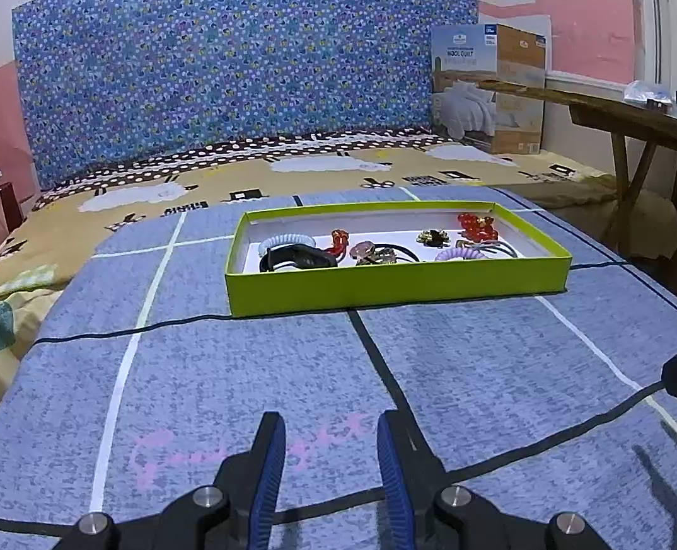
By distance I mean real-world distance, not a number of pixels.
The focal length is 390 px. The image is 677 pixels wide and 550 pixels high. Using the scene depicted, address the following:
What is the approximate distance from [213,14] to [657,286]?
5.026ft

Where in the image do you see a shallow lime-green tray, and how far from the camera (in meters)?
[398,282], 0.272 meters

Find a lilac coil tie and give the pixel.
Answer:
(454, 253)

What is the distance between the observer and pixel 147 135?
128.1 centimetres

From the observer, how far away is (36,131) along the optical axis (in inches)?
42.89

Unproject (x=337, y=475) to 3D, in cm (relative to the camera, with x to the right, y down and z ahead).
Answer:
(0.0, 8.7, 15.2)

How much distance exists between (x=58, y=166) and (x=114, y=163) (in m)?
0.241

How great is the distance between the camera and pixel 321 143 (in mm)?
1396

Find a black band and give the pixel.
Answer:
(297,258)

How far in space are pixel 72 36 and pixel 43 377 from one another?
1488 millimetres

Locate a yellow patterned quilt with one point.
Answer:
[271,191]

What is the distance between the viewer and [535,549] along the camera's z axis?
56 millimetres

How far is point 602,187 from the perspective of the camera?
0.887 meters

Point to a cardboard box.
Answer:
[493, 91]

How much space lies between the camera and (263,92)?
1.366 meters

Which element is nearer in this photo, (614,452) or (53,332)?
(614,452)

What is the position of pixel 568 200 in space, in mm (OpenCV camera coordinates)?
(532, -188, 780)

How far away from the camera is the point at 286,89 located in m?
1.392

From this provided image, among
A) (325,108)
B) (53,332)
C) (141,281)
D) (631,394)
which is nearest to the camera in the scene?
(631,394)

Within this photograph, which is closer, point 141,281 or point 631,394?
point 631,394

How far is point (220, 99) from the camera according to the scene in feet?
4.349

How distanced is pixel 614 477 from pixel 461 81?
153.9 centimetres
